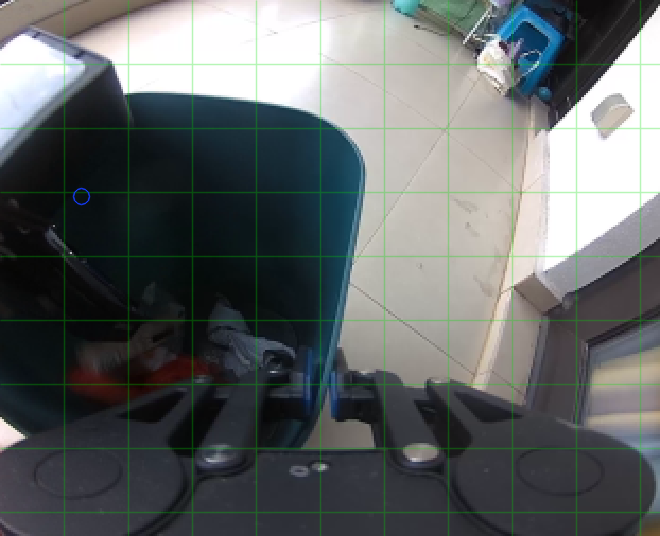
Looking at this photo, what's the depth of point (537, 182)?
roughly 70.6 cm
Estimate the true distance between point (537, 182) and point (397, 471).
roughly 85.9 cm
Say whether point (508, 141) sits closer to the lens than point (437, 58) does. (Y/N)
Y
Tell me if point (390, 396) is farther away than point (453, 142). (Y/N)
N
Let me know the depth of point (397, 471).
roughly 5.2 cm
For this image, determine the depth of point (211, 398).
roughly 8.2 cm
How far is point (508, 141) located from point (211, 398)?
roughly 110.6 cm
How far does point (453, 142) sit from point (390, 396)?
roughly 82.6 cm
